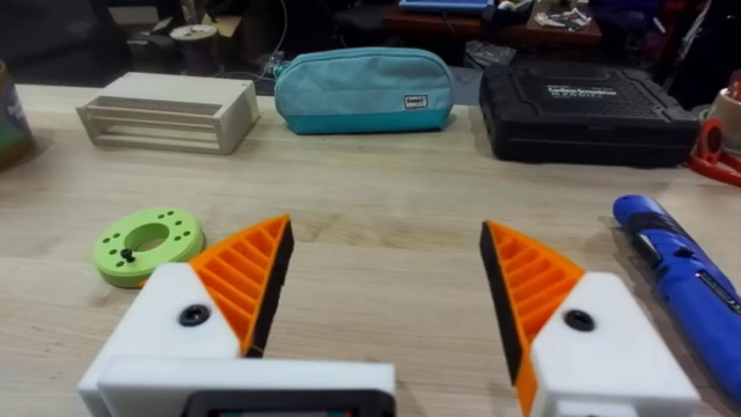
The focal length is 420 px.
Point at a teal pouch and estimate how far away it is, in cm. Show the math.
Position in the image: (365, 87)
Edge pixels: (273, 93), (453, 87)
Size in pixels = √((453 − 273)² + (93 − 87)²) = 180 px
Real size ≈ 23.6 cm
Depth = focal length × real size / size in pixels = 420 × 23.6 / 180 = 55.1 cm
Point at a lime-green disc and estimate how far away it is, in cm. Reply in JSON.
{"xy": [145, 243], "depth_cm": 39.9}
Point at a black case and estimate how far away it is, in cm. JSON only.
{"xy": [585, 104], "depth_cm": 50.4}
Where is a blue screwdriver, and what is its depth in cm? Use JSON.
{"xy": [683, 272], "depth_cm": 33.1}
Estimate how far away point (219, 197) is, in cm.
46.0
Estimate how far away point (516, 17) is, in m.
1.29
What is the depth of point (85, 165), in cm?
50.6
